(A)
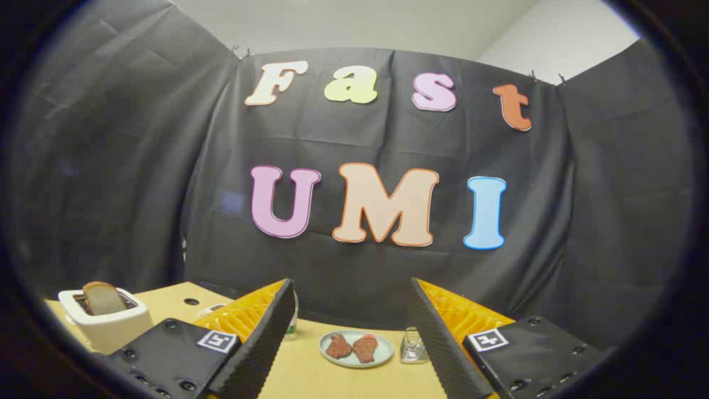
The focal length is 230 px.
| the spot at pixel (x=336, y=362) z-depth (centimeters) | 43.9 |
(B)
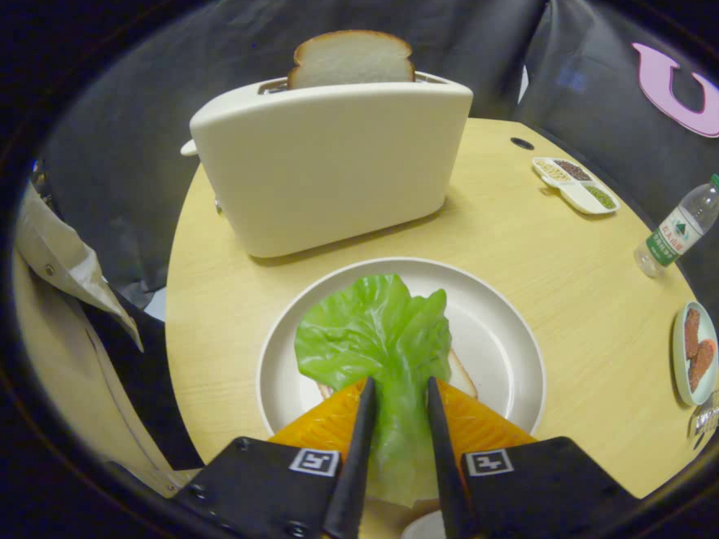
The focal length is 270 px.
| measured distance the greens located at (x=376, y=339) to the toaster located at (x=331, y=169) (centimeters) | 13.4 |
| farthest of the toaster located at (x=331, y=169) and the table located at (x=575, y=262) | table |
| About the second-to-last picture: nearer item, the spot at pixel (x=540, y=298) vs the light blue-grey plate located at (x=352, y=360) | light blue-grey plate located at (x=352, y=360) |
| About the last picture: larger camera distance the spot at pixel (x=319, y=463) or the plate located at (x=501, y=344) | plate located at (x=501, y=344) |
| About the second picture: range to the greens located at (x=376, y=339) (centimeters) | 14.3 |
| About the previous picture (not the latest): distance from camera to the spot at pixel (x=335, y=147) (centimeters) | 86.5 |
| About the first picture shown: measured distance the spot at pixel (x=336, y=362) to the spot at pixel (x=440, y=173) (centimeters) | 77.4 |
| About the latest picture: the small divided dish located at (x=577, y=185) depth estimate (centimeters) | 31.8 |
